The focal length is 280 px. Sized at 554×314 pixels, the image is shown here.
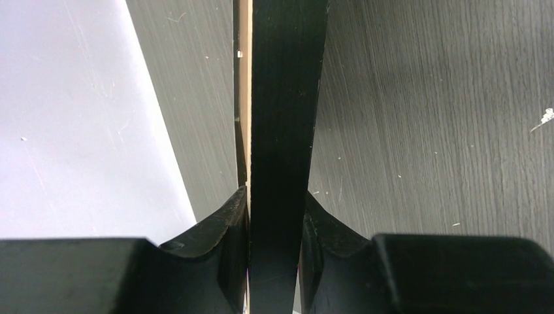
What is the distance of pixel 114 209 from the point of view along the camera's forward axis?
0.57m

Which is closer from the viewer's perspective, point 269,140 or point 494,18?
point 269,140

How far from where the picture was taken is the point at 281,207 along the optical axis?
0.306 feet

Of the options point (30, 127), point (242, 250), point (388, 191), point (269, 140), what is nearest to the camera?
point (269, 140)

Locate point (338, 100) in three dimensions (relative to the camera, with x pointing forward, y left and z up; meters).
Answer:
(0.319, -0.070, 0.066)

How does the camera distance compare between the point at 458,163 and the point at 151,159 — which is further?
the point at 151,159

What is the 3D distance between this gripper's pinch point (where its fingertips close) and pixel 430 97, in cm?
19.3

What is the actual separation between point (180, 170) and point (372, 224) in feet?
1.47

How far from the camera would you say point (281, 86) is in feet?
0.25

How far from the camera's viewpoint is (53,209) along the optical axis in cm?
49.7

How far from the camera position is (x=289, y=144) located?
0.273 feet

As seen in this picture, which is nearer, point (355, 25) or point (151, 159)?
point (355, 25)

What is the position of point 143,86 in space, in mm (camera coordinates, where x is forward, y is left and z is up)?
(607, 288, 156)

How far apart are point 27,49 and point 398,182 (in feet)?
2.03

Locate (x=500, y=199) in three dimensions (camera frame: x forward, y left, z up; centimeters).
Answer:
(24.5, -19.6, -3.5)

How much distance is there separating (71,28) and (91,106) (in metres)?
0.14

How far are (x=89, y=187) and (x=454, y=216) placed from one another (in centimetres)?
59.4

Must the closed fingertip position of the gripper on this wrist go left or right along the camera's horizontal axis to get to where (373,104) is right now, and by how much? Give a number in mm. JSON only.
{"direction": "right", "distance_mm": 103}

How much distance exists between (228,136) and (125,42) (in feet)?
1.07

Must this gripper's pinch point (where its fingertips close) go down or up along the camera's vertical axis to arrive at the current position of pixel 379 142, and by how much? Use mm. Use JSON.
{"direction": "up", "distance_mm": 35}

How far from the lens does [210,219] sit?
0.326 feet

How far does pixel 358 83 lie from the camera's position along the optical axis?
0.30 meters

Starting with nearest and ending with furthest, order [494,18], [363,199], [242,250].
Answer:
1. [242,250]
2. [494,18]
3. [363,199]

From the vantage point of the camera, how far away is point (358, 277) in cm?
4.6

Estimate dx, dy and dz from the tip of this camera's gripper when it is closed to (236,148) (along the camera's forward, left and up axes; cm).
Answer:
(32.4, 6.4, 3.5)

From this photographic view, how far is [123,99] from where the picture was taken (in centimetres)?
57.9
